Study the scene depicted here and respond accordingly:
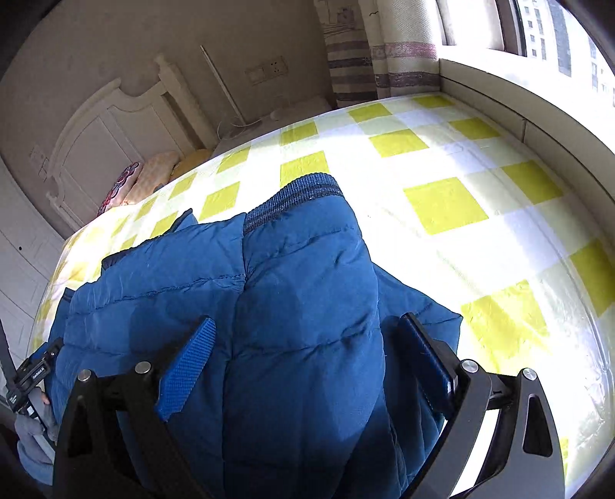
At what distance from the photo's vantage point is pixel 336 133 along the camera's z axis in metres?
0.292

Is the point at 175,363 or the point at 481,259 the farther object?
the point at 481,259

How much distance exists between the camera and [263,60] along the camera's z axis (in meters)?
0.741

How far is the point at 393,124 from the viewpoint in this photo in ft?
0.864

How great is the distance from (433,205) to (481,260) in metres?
0.060

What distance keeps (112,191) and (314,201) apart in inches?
44.23

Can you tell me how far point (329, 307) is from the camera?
104 millimetres

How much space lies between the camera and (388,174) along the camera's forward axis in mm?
205

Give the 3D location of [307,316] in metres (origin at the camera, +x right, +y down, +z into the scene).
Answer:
(-0.001, 0.028, 0.103)

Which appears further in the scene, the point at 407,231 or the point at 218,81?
the point at 218,81

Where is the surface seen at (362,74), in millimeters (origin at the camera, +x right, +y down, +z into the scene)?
(163, -552, 559)

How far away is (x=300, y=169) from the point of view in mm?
259

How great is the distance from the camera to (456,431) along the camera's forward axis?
0.040 m

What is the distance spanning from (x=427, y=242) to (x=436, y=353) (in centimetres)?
9.4

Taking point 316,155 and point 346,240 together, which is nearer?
point 346,240

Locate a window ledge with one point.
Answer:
[538,111]

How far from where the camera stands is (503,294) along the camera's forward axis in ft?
0.355

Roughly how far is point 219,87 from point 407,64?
88.0 cm
